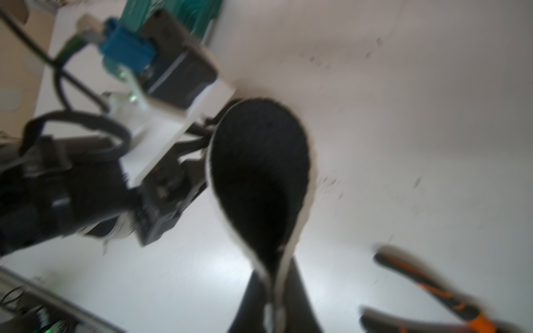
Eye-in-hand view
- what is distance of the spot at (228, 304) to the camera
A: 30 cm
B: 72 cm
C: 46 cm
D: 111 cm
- A: 30 cm
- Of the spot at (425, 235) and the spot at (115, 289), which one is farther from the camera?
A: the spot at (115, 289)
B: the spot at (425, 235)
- A: the spot at (115, 289)
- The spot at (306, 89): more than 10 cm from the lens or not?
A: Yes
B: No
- A: Yes
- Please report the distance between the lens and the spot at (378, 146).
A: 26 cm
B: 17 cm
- A: 26 cm
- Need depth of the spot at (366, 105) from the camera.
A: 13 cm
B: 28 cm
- B: 28 cm
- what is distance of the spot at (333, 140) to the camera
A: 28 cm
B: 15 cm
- A: 28 cm
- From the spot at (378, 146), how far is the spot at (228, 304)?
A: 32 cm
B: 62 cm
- A: 32 cm
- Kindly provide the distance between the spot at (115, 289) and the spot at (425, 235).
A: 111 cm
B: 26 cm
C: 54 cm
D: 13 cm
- C: 54 cm
